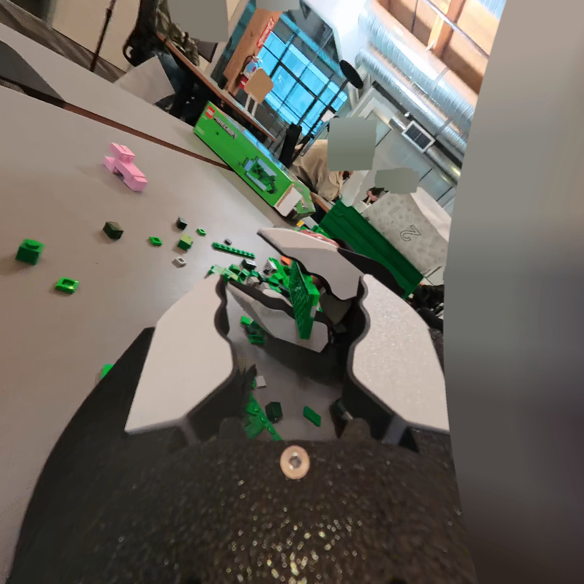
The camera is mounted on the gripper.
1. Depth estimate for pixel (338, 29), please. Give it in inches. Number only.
148.5
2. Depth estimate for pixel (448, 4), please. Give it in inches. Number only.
119.6
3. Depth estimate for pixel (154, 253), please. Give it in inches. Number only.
8.1
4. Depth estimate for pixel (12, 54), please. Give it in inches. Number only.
10.6
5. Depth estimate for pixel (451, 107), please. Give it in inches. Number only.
156.2
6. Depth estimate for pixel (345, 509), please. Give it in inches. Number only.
1.7
